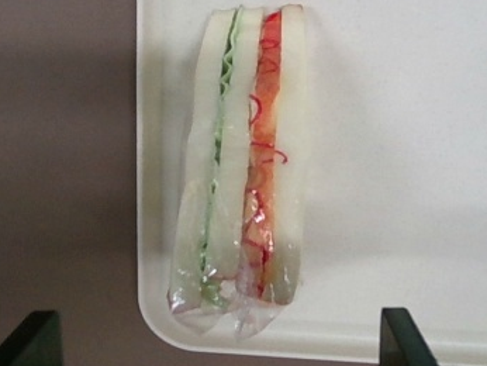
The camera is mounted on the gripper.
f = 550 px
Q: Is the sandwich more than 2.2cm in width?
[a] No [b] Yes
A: [b]
